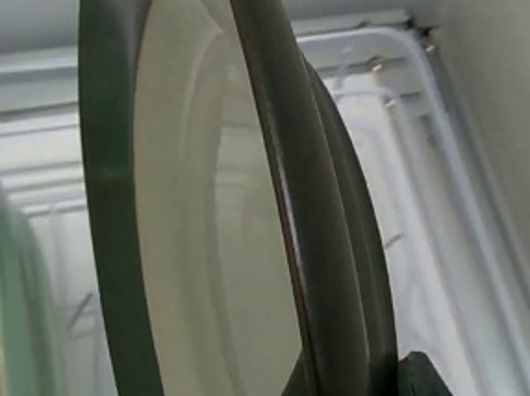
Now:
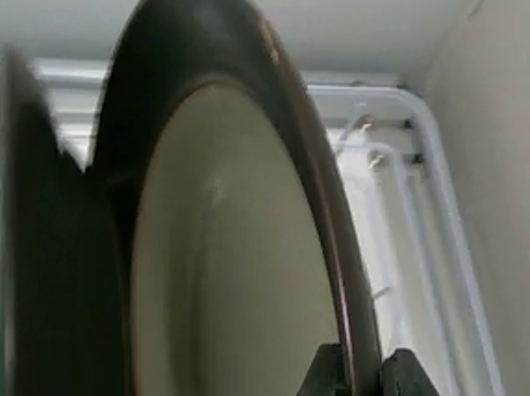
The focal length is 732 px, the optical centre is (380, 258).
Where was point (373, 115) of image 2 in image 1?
[381, 56]
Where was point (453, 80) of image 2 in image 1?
[461, 6]
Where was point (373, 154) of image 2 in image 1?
[385, 97]
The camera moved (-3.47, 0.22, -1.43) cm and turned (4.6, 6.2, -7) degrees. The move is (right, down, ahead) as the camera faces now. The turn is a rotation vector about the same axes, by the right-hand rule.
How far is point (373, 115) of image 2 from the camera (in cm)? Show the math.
In image 1: (381, 56)
Lens distortion: small
With the camera's turn undone = (381, 56) rotated by (-4.6, -6.2, 7) degrees = (323, 114)
Parallax in x = 323 - 373 = -50 px
Pixels from centre = 323 - 380 = -57 px
Depth = (focal length * move right - pixels from centre * move ahead) / parallax = (732 * (-3.47) - (-57) * (-1.43)) / (-50) = (-2540.04 - 81.51) / (-50) = -2621.55 / (-50) = 52.4 cm
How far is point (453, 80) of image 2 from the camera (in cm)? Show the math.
In image 1: (461, 6)
Lens distortion: small
With the camera's turn undone = (461, 6) rotated by (-4.6, -6.2, 7) degrees = (406, 78)
Parallax in x = 406 - 453 = -47 px
Pixels from centre = 406 - 380 = 26 px
Depth = (focal length * move right - pixels from centre * move ahead) / parallax = (732 * (-3.47) - 26 * (-1.43)) / (-47) = (-2540.04 - (-37.18)) / (-47) = -2502.86 / (-47) = 53.3 cm
